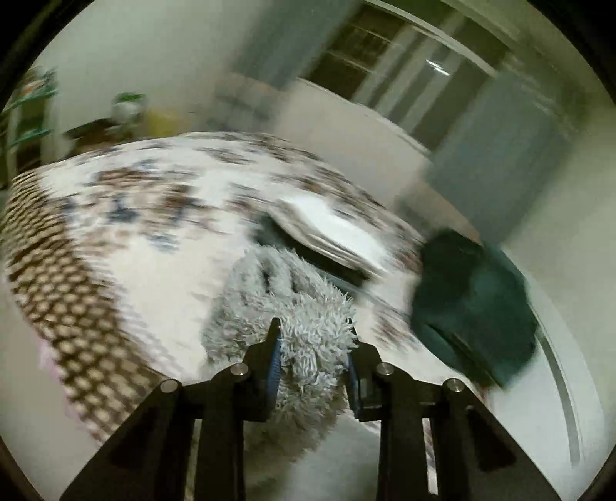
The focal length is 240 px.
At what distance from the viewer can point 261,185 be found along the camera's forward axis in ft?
2.844

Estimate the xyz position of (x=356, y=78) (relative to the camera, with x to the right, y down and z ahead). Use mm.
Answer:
(401, -1568, 1541)

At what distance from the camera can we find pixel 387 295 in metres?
0.788

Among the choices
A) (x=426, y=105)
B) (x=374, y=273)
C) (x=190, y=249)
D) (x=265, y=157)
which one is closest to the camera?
(x=190, y=249)

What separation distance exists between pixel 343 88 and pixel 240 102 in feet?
3.034

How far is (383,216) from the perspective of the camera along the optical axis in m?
1.357

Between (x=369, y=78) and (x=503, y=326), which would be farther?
(x=369, y=78)

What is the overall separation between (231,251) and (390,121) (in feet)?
5.828

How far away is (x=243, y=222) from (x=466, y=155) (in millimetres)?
1643

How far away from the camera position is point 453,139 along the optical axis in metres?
1.303

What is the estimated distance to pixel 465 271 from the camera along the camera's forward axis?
77.4cm

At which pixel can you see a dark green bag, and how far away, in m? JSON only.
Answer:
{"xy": [473, 304], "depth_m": 0.650}

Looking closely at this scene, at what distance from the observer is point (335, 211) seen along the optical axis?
1.041 metres

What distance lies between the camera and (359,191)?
1481 millimetres

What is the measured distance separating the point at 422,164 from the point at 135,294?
6.148ft

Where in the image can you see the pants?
(308, 319)

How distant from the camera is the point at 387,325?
2.192 feet

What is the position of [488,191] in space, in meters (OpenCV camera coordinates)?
(1.354, -0.531, 1.349)
